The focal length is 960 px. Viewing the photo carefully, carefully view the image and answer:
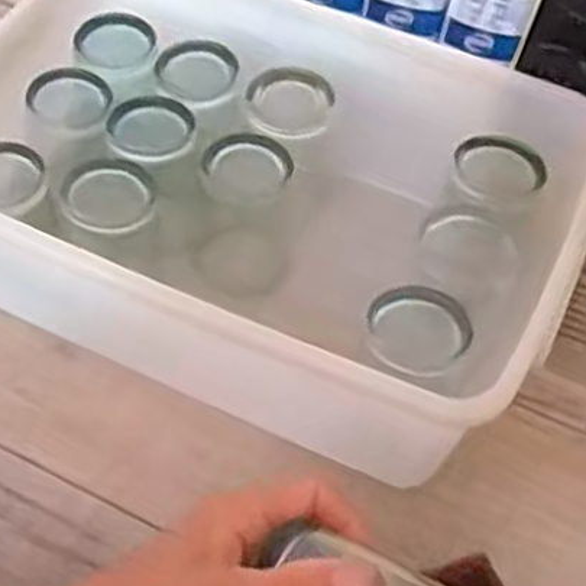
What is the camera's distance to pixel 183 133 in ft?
1.670

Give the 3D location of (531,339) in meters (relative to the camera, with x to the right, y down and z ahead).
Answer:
(0.098, 0.020, 0.421)

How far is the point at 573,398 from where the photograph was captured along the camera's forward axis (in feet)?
1.717

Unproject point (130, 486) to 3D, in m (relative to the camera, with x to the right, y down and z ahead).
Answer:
(-0.081, 0.097, 0.470)

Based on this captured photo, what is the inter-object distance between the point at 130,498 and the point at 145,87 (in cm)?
22.3

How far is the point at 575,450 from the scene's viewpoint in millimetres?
510

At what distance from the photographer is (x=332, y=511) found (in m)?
0.362

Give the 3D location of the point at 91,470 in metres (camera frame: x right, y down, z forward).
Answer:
(-0.101, 0.089, 0.470)

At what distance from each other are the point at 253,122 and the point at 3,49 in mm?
138

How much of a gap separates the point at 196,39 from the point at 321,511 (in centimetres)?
29.2

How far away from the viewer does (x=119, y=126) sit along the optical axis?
502 mm

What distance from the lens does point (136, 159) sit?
0.493m

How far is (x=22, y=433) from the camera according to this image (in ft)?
1.576

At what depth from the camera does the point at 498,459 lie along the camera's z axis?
498mm

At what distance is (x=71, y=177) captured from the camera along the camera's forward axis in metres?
0.473
